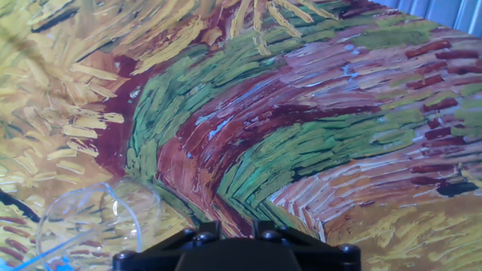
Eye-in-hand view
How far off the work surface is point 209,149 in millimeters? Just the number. 0
